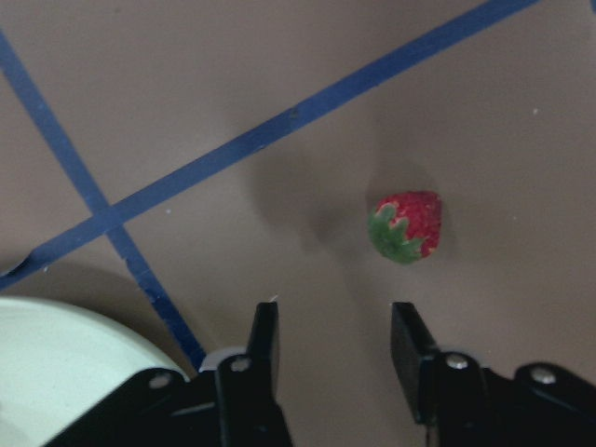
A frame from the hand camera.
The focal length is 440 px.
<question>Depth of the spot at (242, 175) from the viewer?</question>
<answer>0.20 meters</answer>
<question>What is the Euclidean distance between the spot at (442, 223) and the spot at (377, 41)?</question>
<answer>0.09 meters</answer>
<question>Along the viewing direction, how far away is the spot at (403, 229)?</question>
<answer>0.18 meters</answer>
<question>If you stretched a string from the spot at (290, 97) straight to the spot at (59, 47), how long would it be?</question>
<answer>0.10 meters</answer>
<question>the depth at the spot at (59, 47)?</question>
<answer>0.18 meters</answer>
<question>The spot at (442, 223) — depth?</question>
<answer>0.21 meters</answer>
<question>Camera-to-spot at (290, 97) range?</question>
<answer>0.19 meters</answer>
